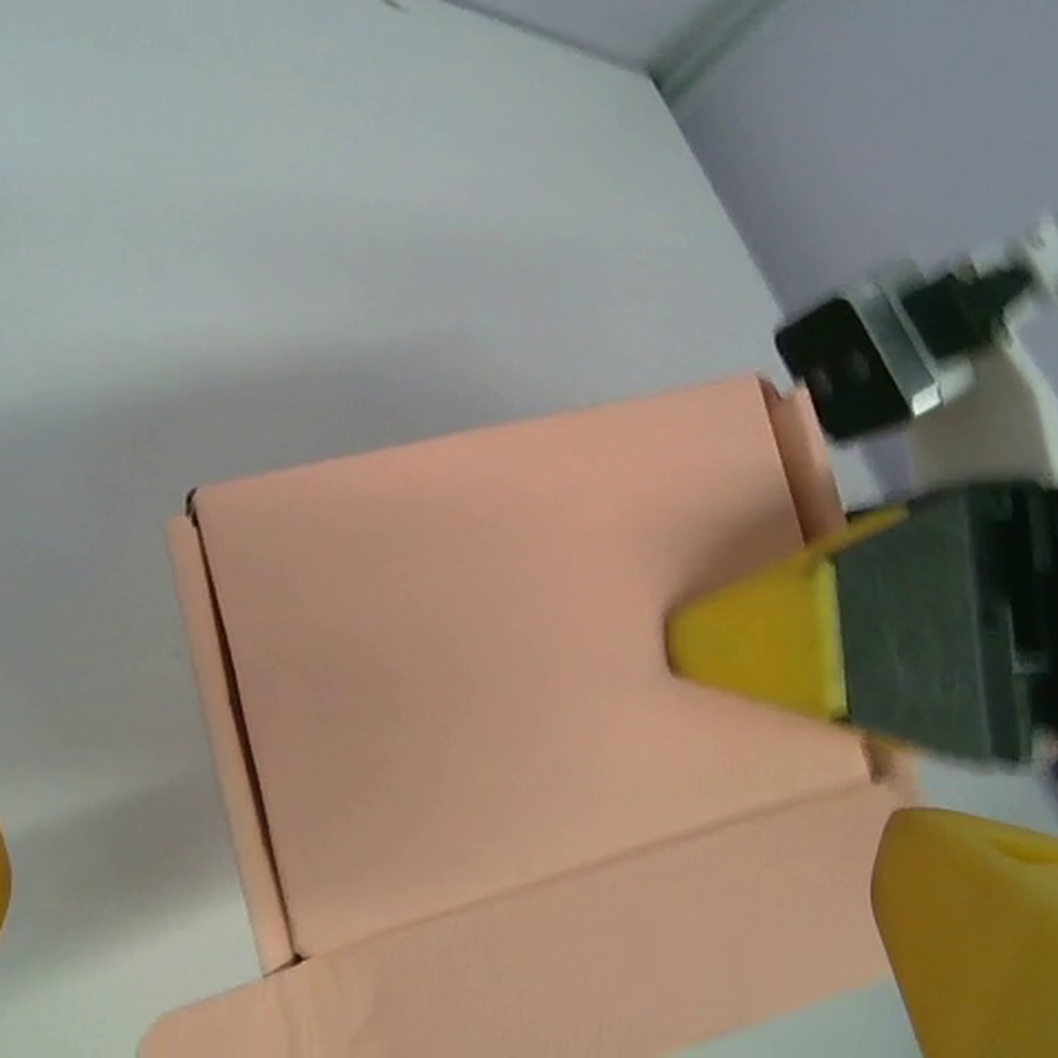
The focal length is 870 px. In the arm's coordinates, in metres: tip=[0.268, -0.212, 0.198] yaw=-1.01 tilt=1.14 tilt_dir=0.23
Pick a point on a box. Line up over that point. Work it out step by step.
Box: at (519, 843)
Spot straight below the gripper: (52, 984)
Gap right in the picture ≈ 0.056 m
Gap up in the picture ≈ 0.019 m
Picture right, in the arm's axes = (cos(yaw), sin(yaw)) = (cos(-1.01), sin(-1.01)) = (0.532, -0.847)
Picture up, in the arm's axes = (-sin(yaw), cos(yaw)) = (0.847, 0.532)
Move = gap right · picture right + gap up · picture up = 0.056 · (0.532, -0.847) + 0.019 · (0.847, 0.532) = (0.046, -0.037) m
New position = tip + move = (0.268, -0.212) + (0.046, -0.037) = (0.314, -0.249) m
Distance to move = √(0.046² + (-0.037)²) = 0.059 m
Lined up before moving (within 0.02 m)? 0.059 ≥ 0.02, so no
